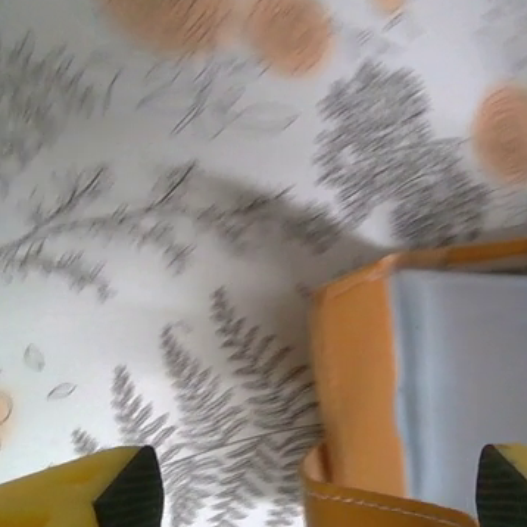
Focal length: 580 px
Operator: I need to center on the holder at pixel (355, 365). Shift left or right?
Robot: Right, no doubt.
Operator: What's the remaining forward stroke to the holder at pixel (355, 365) (cm)?
Robot: Approx. 8.3 centimetres.
